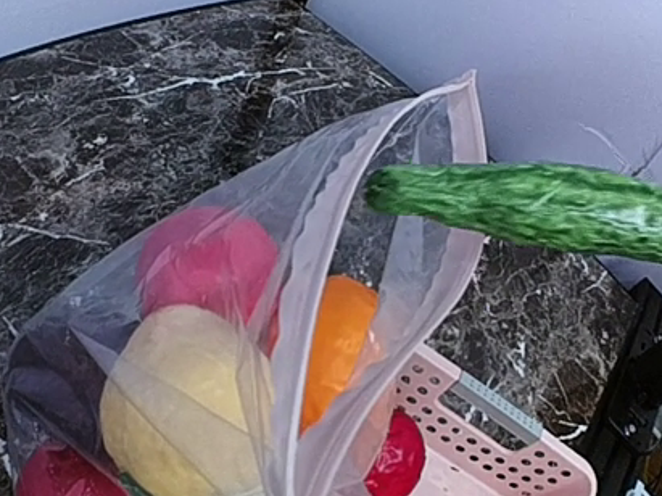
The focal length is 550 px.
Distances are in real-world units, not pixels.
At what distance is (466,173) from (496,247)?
48.1cm

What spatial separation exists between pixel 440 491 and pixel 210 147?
38.3cm

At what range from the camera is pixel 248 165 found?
0.544m

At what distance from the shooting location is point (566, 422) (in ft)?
1.630

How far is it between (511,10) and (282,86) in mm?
342

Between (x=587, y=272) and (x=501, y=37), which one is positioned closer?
(x=587, y=272)

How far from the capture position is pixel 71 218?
42.4cm

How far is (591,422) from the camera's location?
0.512 m

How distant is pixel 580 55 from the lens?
67.0cm

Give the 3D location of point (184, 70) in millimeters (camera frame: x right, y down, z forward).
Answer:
(-167, -209, 605)

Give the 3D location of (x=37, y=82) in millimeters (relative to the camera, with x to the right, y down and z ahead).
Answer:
(-303, -179, 506)

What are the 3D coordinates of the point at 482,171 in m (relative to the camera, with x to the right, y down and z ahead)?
(0.046, -0.024, 0.165)

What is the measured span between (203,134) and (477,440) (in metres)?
0.387

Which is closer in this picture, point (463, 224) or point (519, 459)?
point (463, 224)

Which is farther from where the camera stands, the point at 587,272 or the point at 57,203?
the point at 587,272

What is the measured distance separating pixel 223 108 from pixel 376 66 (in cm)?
29.0

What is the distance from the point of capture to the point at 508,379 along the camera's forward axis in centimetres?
50.3

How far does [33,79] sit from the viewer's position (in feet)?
1.661

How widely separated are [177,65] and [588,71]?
0.530 metres

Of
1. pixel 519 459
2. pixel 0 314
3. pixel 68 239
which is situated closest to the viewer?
pixel 0 314

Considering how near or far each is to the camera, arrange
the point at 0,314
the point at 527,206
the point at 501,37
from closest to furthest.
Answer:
1. the point at 527,206
2. the point at 0,314
3. the point at 501,37

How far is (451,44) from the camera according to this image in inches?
30.72

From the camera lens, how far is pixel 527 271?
61.8 centimetres
